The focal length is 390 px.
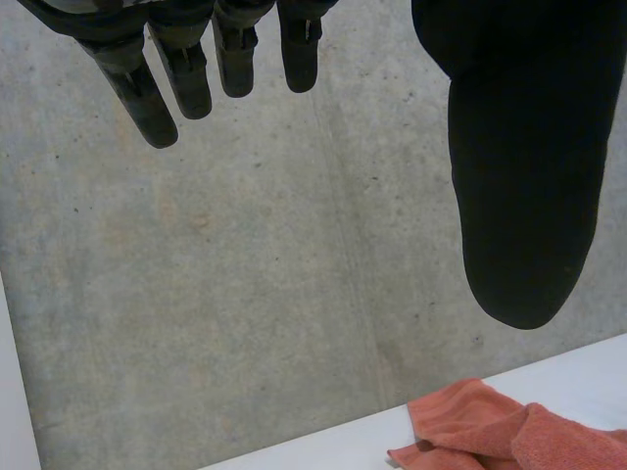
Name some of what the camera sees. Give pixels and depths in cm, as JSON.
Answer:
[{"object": "grey wall", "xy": [246, 295], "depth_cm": 67.5}]

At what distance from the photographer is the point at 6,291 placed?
23.95 inches

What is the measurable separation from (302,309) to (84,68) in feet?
1.831

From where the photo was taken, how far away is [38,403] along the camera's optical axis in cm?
60.9

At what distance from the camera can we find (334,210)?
2.332ft

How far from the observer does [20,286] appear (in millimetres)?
612

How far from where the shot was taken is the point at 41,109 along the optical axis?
631 millimetres

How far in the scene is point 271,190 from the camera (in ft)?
2.269

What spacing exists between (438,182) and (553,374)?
1.382ft

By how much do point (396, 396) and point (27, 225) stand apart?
2.300 ft

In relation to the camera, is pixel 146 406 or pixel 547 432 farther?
pixel 146 406

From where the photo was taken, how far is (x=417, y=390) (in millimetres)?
724

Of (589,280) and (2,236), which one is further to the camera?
(589,280)

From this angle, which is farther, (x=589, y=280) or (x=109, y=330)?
(x=589, y=280)

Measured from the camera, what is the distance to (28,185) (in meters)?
0.622

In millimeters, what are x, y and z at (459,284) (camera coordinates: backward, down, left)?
(-750, 90, -284)

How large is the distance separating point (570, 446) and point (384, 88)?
62.7 cm

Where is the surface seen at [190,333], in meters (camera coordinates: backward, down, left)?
(-0.656, 0.163, 0.212)
